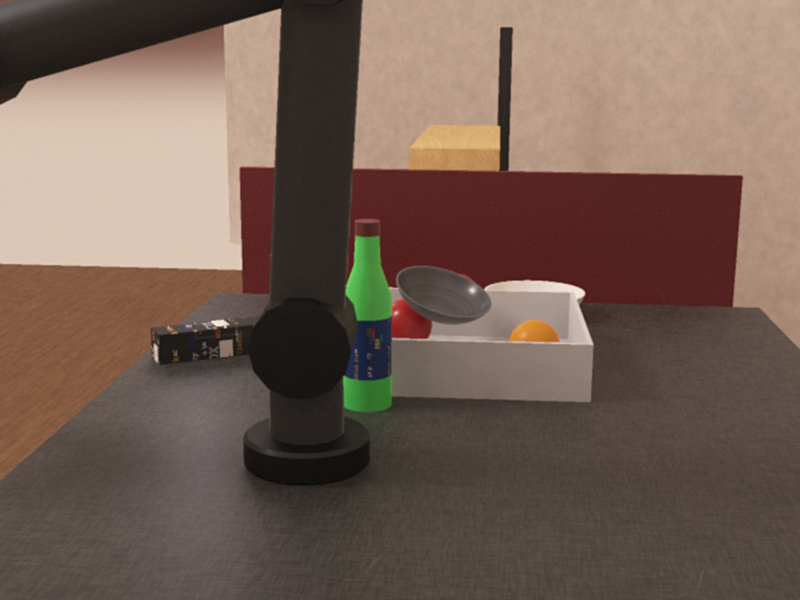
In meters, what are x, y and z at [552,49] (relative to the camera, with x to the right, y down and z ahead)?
(0.735, -1.208, 5.319)

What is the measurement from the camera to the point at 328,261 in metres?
1.101

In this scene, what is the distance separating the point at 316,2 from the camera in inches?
40.22

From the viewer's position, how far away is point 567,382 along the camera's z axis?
1388 millimetres

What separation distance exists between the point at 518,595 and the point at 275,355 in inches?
13.78

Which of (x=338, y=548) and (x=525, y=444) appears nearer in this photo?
(x=338, y=548)

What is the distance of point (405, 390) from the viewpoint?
140.5cm

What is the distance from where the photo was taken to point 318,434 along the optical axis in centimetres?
114.0

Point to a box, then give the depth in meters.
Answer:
(201, 340), 1.555 meters

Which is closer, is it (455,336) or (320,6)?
(320,6)

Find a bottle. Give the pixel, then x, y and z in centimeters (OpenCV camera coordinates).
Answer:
(372, 325), at (-3.3, 3.1, 132.4)

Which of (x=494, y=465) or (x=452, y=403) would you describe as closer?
(x=494, y=465)

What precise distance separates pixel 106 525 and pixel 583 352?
629mm

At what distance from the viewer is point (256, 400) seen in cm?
138.8

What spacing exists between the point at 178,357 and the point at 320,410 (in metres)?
0.471

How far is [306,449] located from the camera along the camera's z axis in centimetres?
112.6

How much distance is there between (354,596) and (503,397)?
539 mm

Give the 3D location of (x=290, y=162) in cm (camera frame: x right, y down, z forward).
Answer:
(-10.7, -13.4, 107.7)

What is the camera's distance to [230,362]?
1.551 metres
